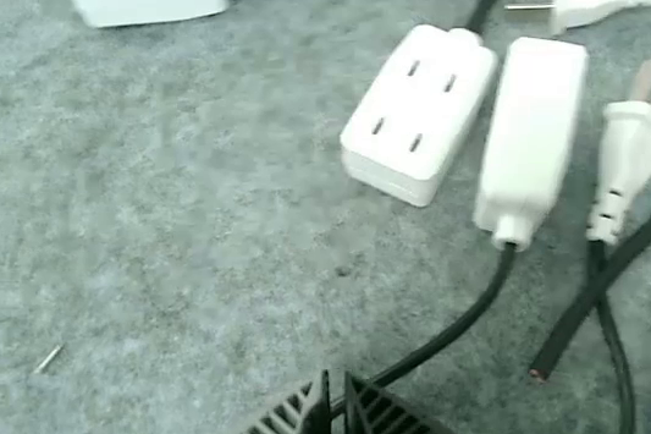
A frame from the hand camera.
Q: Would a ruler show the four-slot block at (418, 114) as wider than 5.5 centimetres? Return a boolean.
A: false
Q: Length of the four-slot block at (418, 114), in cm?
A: 4.9
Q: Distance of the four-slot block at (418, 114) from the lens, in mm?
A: 141
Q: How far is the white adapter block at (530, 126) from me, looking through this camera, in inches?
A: 5.0
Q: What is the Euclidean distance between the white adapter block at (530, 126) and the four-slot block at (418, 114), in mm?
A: 29
